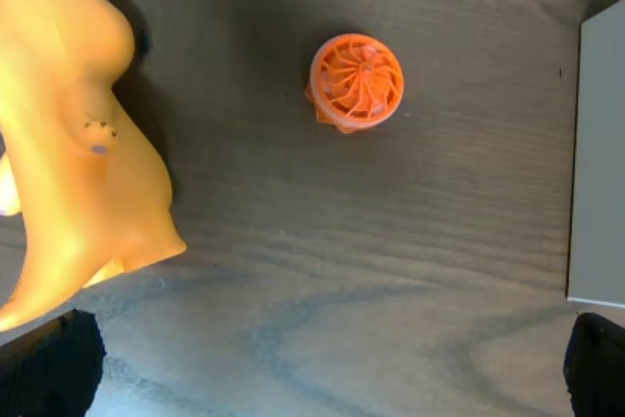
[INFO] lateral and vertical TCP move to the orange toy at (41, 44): left 11.3 cm, up 3.0 cm
